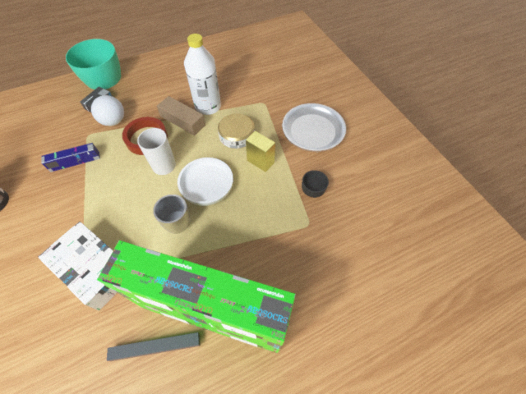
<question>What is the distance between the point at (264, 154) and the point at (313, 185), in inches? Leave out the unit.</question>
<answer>5.0</answer>
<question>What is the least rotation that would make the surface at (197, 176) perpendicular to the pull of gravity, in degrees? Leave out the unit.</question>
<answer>0</answer>
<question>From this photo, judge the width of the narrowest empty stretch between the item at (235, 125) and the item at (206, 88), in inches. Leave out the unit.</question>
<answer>2.1</answer>
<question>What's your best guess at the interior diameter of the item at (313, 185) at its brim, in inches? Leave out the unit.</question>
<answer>2.0</answer>
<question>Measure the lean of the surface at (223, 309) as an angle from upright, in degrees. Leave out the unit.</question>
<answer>90</answer>
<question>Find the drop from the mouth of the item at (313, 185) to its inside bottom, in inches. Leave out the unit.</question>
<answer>0.8</answer>
